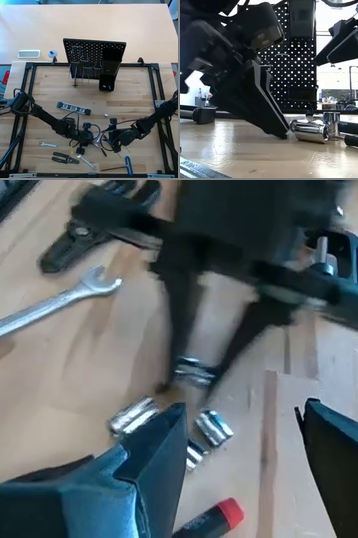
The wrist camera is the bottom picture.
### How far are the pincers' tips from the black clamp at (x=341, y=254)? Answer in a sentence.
From the fingertips, the distance to the black clamp at (x=341, y=254) comes to 24.8 cm.

